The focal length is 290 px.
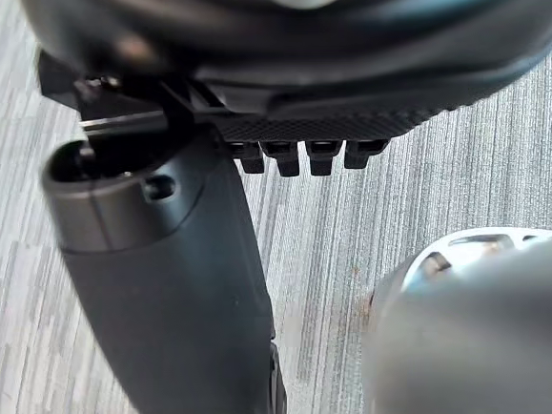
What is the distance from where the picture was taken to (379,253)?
54.4 centimetres

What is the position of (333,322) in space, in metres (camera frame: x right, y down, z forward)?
(0.113, 0.229, 0.555)

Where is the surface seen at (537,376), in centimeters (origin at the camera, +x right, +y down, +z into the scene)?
(11.4, 7.4, 11.5)

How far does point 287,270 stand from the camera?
2.011 ft

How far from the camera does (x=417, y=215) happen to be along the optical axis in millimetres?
530

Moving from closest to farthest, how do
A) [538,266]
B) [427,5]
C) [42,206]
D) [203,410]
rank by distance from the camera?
1. [427,5]
2. [203,410]
3. [538,266]
4. [42,206]

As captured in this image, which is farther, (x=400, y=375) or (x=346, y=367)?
(x=346, y=367)

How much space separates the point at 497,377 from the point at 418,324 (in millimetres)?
60

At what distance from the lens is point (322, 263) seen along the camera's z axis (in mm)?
584

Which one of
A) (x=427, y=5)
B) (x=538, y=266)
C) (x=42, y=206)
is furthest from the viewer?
(x=42, y=206)

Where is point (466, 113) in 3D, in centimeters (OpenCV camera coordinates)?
(36.0, -17.5, 52.6)

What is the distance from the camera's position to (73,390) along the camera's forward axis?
0.804 m

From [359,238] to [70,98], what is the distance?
560mm

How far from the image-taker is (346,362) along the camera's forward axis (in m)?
0.532

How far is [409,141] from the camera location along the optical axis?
0.559 metres

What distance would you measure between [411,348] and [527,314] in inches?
2.69

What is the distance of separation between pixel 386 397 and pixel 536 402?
0.087 m

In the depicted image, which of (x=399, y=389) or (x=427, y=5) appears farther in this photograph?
(x=399, y=389)

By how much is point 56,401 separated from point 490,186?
4.001 feet

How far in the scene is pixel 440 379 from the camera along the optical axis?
5.94 inches

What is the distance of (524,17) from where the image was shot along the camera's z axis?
0.156 ft

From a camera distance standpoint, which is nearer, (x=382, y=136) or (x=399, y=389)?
(x=382, y=136)

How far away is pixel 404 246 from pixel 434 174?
0.149 meters
